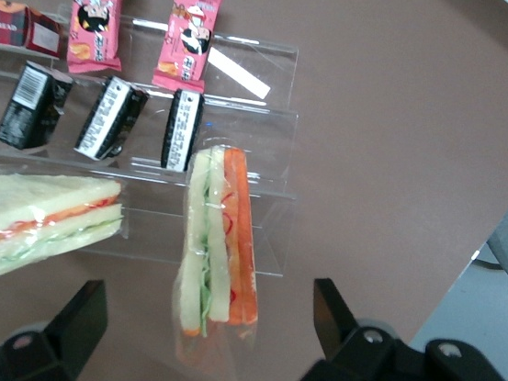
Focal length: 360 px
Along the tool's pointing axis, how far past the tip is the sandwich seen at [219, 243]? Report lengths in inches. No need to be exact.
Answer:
4
